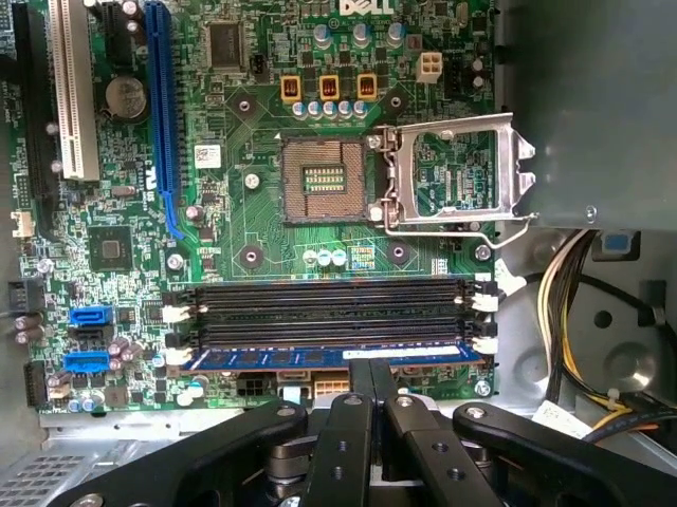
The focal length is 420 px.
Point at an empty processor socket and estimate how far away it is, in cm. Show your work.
Position in the image: (319, 180)
Edge pixels: (323, 139), (323, 222)
Apparent span = 222 - 139 = 83 px
Real span ~ 4.1 cm
Depth = focal length * real span / apparent span = 420 * 4.1 / 83 = 20.7 cm
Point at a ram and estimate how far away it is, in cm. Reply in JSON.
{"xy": [297, 358], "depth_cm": 19.8}
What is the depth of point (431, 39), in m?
0.205
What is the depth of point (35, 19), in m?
0.199
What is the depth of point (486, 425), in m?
0.104
